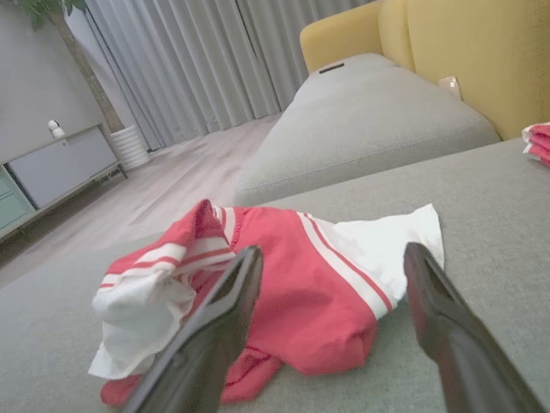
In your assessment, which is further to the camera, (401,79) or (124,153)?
(124,153)

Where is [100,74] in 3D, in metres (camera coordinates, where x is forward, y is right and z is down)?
(3.875, -1.740, -1.321)

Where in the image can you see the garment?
(299,277)

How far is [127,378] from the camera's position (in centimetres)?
24.5

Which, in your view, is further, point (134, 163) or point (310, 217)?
point (134, 163)

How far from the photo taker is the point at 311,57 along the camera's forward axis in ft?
9.405

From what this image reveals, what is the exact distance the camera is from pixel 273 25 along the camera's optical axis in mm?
3611

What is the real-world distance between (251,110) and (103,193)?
1743 millimetres

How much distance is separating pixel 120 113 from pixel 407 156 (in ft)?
12.705

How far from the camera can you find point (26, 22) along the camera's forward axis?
319.7 cm

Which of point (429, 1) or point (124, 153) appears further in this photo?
point (124, 153)

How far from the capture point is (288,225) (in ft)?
0.902

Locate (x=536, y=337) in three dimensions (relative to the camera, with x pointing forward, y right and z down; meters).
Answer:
(0.169, 0.143, 0.072)

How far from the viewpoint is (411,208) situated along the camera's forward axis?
325 mm

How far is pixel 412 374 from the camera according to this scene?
181 mm

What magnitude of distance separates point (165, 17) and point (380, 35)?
2322 millimetres

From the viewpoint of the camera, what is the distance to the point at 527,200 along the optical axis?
0.274m

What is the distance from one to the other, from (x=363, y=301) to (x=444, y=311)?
0.131 m
